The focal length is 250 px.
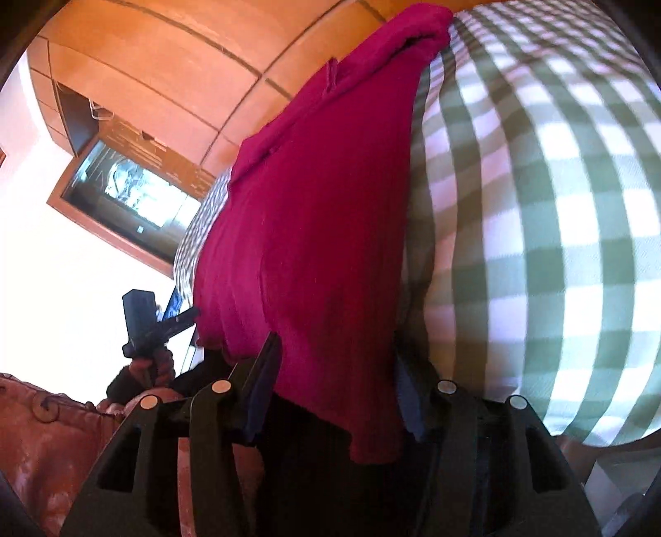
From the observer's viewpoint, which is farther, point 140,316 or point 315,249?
point 140,316

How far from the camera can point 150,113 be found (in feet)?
2.153

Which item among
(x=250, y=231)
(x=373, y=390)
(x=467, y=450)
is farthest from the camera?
(x=250, y=231)

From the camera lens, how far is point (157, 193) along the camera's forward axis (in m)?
2.016

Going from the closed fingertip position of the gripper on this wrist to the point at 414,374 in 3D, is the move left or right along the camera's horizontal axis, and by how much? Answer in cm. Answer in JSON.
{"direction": "right", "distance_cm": 2.9}

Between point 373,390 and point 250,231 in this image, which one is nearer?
point 373,390

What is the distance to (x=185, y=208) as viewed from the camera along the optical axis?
7.470 ft

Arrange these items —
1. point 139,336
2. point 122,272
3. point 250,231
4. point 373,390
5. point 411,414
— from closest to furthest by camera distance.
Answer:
point 411,414 < point 373,390 < point 250,231 < point 139,336 < point 122,272

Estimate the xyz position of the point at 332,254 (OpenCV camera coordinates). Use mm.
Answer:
(1, -11, 118)

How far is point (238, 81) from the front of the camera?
55.0cm

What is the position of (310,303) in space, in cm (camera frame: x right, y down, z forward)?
(-0.9, 1.3, 12.3)

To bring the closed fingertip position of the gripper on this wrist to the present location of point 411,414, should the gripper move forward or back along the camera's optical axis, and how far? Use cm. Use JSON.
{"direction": "back", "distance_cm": 5.6}

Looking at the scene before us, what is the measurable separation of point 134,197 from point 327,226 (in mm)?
2686

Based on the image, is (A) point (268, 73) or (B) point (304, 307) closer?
(B) point (304, 307)

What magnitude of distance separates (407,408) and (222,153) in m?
1.147

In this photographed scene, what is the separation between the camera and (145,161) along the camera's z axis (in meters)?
1.512

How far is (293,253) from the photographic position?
139 mm

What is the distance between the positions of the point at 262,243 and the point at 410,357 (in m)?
0.125

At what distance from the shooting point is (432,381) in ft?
0.252

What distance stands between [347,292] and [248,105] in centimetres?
82.2

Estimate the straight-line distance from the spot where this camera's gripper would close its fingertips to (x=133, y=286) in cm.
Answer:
227.7

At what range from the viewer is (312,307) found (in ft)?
0.399

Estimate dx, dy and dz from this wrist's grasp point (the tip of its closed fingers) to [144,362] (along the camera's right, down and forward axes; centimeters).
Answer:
(-29.2, 9.6, 17.5)

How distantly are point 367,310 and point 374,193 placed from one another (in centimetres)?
5.4

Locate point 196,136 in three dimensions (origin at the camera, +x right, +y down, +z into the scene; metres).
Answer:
(-0.547, -0.579, 0.814)

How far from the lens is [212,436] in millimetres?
52

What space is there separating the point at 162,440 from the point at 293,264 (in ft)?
0.349
